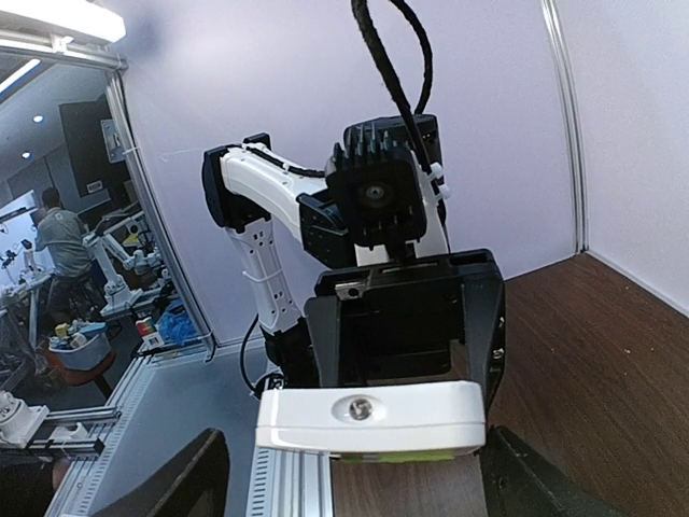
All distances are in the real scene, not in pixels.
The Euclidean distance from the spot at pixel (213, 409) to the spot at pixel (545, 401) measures 24 inches.
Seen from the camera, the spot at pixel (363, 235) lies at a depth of 7 inches.
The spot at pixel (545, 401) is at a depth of 19 inches.
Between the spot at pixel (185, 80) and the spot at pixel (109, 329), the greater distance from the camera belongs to the spot at pixel (109, 329).
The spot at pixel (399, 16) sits 26 inches from the camera.
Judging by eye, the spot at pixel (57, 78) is 20 inches from the camera.
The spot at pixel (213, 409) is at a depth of 26 inches.
